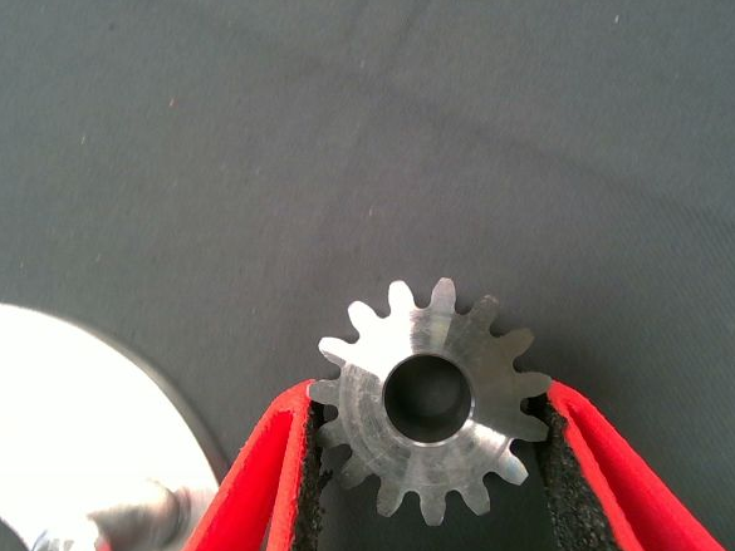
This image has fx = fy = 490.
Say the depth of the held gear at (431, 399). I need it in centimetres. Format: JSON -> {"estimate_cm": 9.2}
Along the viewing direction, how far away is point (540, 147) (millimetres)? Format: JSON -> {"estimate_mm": 110}
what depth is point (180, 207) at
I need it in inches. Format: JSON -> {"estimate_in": 4.6}
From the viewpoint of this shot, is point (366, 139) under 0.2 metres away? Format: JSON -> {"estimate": true}
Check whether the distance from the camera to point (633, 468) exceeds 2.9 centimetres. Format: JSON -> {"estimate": true}
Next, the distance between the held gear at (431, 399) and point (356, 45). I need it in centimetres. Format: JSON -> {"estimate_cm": 8.4}
